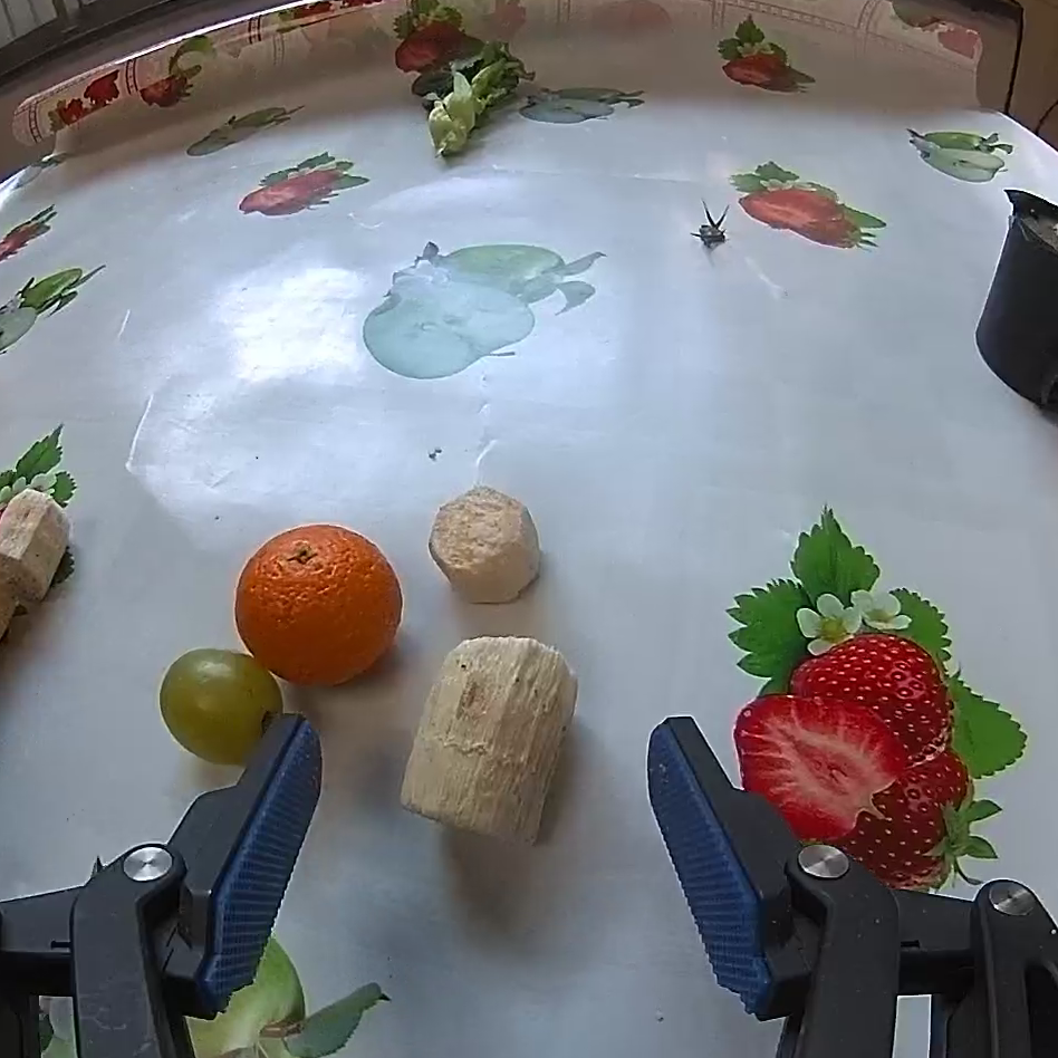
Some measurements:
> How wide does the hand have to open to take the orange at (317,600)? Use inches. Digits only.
1.4
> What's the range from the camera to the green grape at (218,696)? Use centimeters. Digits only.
13.2
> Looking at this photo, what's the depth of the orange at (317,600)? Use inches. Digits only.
5.3
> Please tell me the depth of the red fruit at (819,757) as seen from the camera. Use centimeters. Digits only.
12.9
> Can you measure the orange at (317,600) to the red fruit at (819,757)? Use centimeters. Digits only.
11.0
